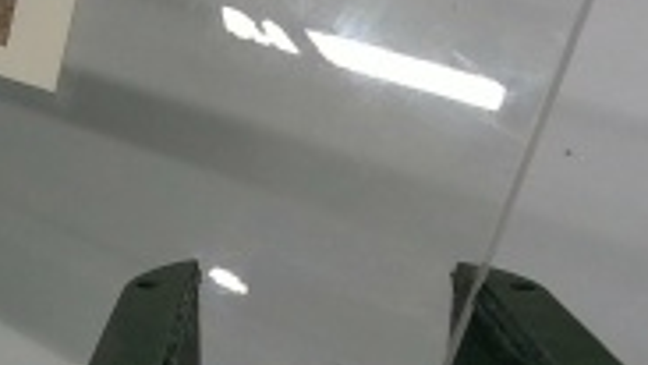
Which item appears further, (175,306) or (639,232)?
(639,232)

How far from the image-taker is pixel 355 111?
0.745 feet

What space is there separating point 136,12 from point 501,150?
134mm

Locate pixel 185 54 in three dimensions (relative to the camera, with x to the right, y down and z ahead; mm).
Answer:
(-45, -40, 251)

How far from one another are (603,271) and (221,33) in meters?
0.140

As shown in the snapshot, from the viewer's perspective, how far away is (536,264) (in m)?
0.188

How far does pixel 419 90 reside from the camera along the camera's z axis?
0.230 meters

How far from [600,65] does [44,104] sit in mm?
167

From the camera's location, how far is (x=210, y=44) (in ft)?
0.830

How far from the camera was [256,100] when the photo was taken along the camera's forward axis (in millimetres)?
234

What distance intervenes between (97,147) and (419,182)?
96 millimetres

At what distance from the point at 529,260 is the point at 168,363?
127mm

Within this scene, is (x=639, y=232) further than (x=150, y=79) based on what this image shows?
No

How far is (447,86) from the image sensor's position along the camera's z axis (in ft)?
0.754

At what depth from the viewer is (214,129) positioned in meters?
0.229

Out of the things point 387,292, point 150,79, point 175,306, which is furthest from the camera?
point 150,79

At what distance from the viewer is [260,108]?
0.232 metres

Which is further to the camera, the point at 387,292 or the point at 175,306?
the point at 387,292

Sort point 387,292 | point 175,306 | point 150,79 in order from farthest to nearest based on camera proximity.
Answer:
point 150,79 > point 387,292 > point 175,306

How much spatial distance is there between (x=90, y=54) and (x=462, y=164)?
0.421ft

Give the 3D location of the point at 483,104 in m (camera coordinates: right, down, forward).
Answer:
(0.044, -0.021, 0.224)

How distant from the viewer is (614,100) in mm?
219

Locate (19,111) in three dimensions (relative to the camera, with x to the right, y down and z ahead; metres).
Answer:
(-0.097, -0.022, 0.242)
